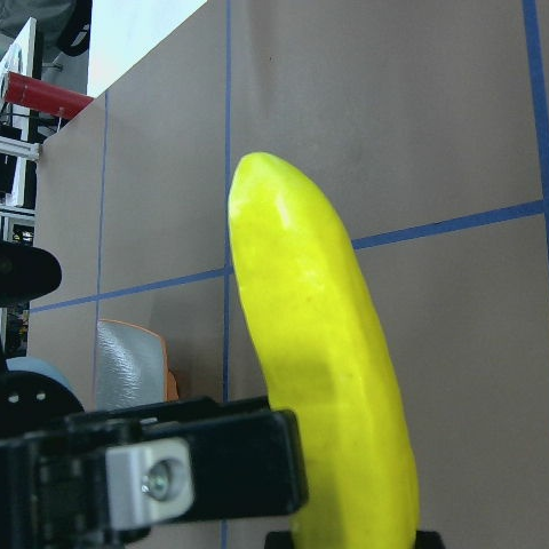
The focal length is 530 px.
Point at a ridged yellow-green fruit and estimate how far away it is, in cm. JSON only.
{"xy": [315, 331], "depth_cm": 14.2}
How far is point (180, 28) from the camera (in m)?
0.813
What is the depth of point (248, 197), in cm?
15.7
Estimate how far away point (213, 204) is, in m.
0.702
